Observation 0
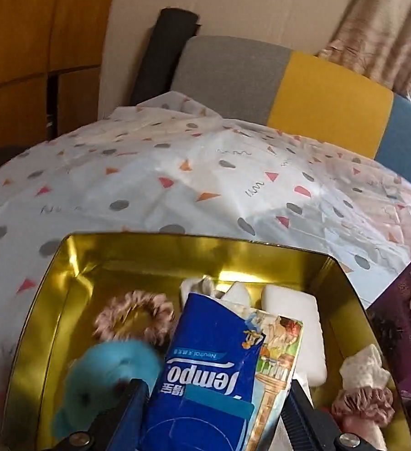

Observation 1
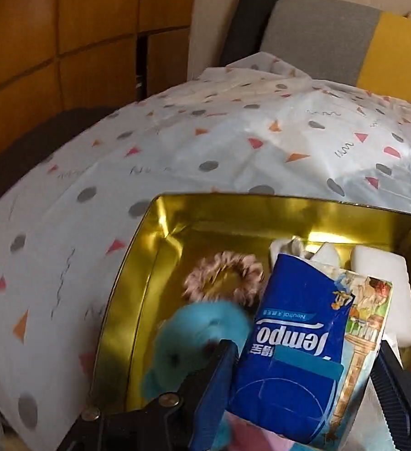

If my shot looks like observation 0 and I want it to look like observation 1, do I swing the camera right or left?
left

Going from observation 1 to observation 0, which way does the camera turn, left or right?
right

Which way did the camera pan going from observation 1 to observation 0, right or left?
right

